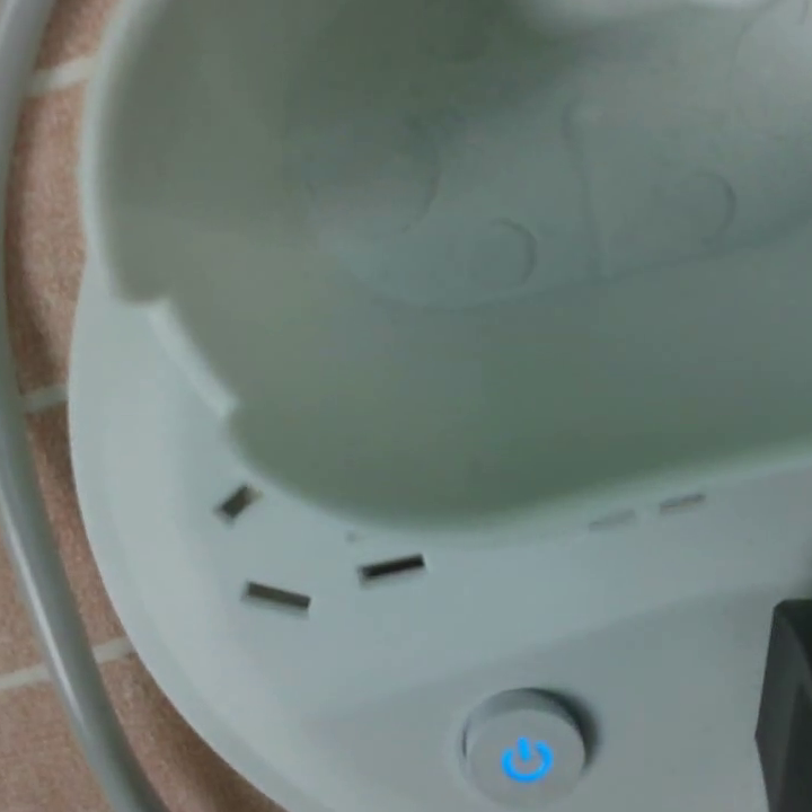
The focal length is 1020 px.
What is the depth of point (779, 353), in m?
0.08
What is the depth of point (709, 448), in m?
0.07
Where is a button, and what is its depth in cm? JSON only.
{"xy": [526, 751], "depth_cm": 12.9}
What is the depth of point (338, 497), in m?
0.06
